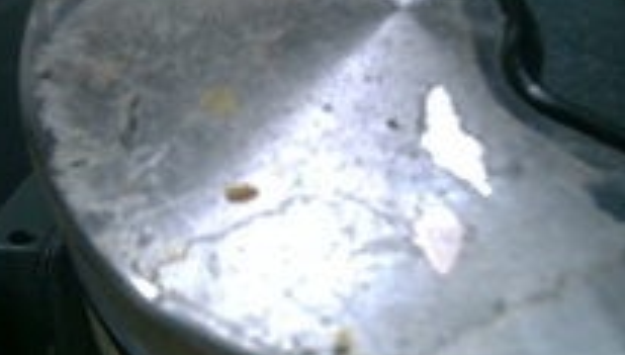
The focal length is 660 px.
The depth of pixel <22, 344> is 3.2 inches.
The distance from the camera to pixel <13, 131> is 7.9 inches.
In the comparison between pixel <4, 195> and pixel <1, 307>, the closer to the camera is pixel <1, 307>.
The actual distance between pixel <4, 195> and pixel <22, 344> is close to 4.8 inches.
